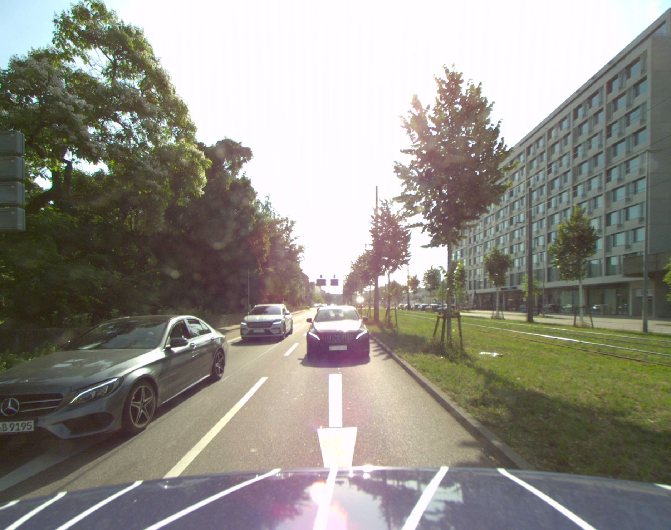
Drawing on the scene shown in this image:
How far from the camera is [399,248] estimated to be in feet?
60.1

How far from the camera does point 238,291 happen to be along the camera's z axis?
2774 cm

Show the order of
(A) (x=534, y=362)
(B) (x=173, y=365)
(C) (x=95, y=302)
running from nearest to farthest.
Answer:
(B) (x=173, y=365) → (A) (x=534, y=362) → (C) (x=95, y=302)

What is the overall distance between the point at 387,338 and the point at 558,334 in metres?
8.41

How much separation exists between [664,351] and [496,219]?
224 ft

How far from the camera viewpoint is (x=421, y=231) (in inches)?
380

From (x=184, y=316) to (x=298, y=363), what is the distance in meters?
10.4

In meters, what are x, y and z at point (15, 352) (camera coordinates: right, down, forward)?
(-9.55, 2.60, 9.42)

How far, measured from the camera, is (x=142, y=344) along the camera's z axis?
6.45m

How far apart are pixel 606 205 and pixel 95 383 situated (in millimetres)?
55220

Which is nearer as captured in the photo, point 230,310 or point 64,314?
point 64,314

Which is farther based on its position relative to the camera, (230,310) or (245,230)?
(230,310)

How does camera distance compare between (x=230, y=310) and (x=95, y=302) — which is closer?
(x=95, y=302)

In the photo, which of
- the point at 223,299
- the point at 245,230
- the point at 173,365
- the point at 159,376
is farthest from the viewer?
the point at 223,299

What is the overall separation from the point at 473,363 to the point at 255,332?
8704mm

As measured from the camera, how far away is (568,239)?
19.4 m

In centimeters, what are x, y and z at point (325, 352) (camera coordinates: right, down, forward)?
(-28, 236, 859)

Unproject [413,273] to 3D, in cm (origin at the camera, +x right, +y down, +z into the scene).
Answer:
(1402, 172, 5909)

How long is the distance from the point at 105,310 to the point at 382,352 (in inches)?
410

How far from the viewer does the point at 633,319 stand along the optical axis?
32.8 metres

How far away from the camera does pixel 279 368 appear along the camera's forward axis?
8.21 m

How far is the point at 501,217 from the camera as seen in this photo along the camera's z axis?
70.3 metres

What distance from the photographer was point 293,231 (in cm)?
4505
